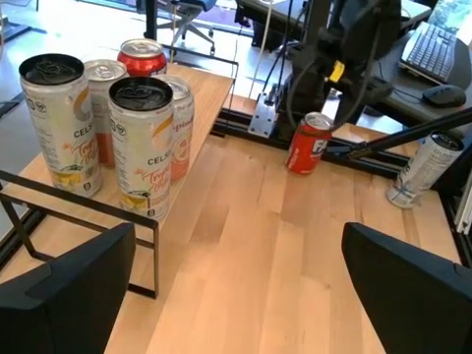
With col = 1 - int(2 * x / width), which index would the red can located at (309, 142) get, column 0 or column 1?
column 0

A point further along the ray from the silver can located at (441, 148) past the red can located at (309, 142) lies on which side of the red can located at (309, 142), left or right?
left

